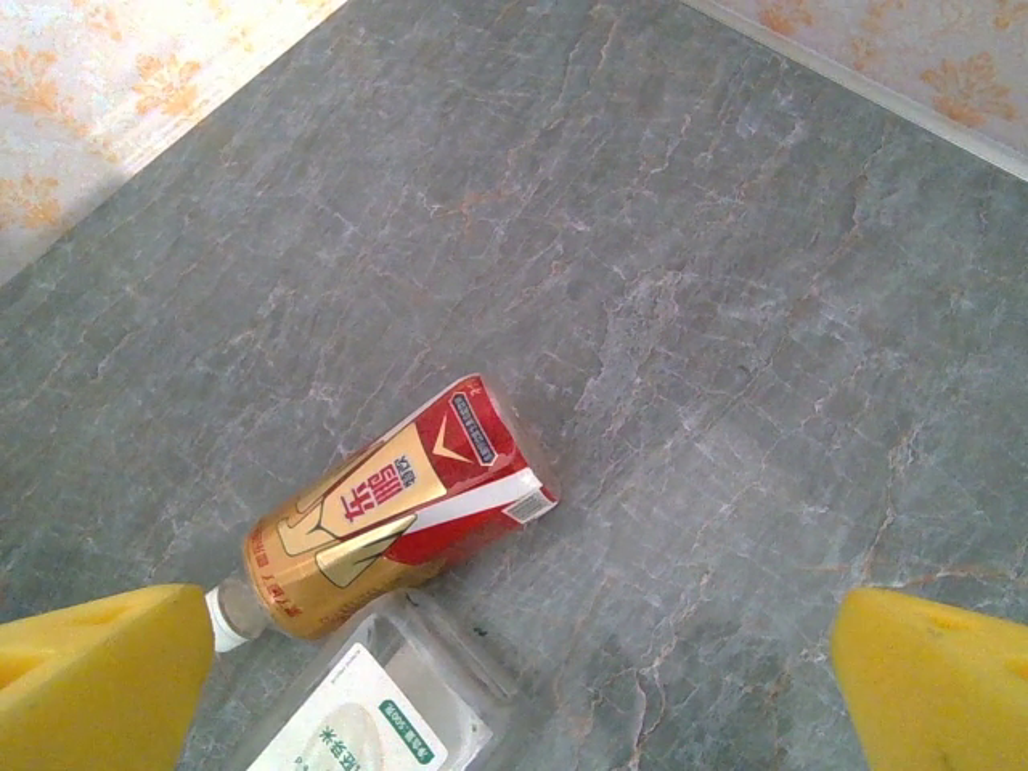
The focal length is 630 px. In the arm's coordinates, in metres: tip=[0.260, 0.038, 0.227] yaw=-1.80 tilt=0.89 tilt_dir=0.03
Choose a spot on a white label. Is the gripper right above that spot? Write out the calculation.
White label: pixel (358, 723)
Where the gripper would land: (666, 632)
Offset right in the image ≈ -0.120 m
Offset up in the image ≈ -0.034 m
Image right, in the arm's axes = (cos(yaw), sin(yaw)) = (cos(-1.80), sin(-1.80)) = (-0.227, -0.974)
Image up, in the arm's axes = (-sin(yaw), cos(yaw)) = (0.974, -0.227)
Move = offset right × image right + offset up × image up = -0.120 × (-0.227, -0.974) + (-0.034) × (0.974, -0.227) = (-0.006, 0.125) m
Target = tip + move = (0.260, 0.038) + (-0.006, 0.125) = (0.254, 0.163) m
Length of the move = √((-0.006)² + 0.125²) = 0.125 m
Lined up (within 0.02 m)? 0.125 ≥ 0.02, so no
